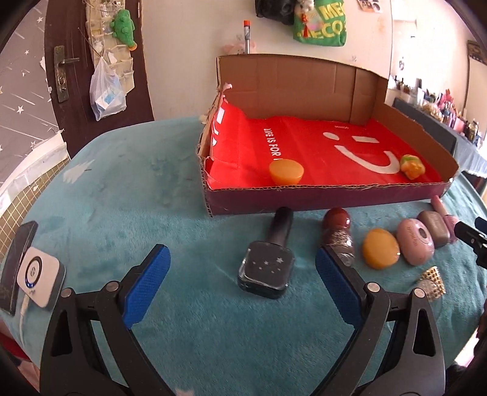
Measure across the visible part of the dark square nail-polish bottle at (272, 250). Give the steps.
Physical size ~ 3.2 cm
Edge pixels: (249, 245), (294, 256)
Size in pixels = sqrt((294 - 249)**2 + (256 - 245)**2) = 46 px
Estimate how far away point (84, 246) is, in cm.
14.0
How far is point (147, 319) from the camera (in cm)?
9.8
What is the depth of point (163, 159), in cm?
25.7
